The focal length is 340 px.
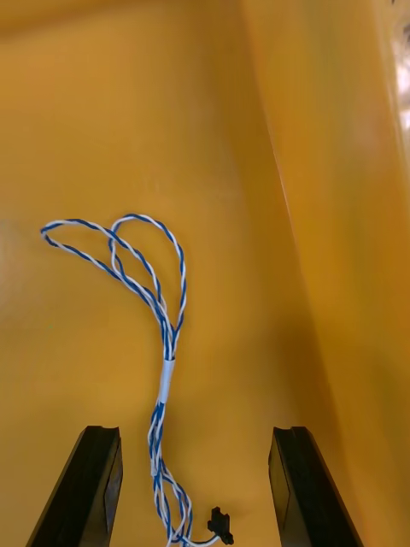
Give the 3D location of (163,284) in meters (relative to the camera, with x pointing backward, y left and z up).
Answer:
(-0.139, 0.014, -0.004)

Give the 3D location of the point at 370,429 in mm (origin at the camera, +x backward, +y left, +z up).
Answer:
(-127, -65, -59)

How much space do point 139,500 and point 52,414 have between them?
0.057m

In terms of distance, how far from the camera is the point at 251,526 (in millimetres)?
158

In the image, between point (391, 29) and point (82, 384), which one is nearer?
point (391, 29)

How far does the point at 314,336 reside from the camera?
147mm

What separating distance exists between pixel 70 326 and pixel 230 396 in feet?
0.244

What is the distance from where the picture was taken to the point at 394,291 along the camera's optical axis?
0.092 m

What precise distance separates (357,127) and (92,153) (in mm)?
93

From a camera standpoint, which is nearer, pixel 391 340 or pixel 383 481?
pixel 391 340

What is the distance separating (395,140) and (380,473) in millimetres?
122

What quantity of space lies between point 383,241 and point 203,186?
70 mm

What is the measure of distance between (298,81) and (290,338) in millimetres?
98

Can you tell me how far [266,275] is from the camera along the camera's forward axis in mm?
142

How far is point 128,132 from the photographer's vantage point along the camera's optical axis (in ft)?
0.425

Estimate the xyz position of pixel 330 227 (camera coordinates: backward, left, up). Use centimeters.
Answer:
(-11.3, -4.5, 1.5)

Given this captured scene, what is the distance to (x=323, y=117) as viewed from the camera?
0.327ft

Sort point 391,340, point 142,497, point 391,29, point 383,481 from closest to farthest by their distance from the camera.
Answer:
point 391,29
point 391,340
point 383,481
point 142,497

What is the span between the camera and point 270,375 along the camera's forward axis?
0.486 feet

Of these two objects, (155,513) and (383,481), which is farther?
(155,513)

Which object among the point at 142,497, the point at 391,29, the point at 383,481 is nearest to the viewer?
the point at 391,29

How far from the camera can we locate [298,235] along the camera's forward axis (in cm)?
13.7

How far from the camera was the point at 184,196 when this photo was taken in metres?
0.134
